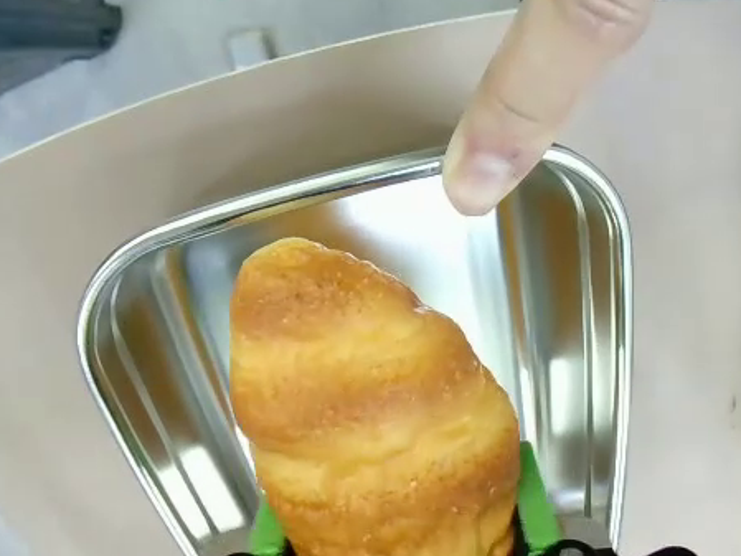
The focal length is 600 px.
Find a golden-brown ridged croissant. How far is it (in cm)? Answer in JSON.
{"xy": [368, 442], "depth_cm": 10.4}
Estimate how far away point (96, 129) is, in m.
0.153
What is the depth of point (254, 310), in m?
0.106
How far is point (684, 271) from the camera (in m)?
0.198
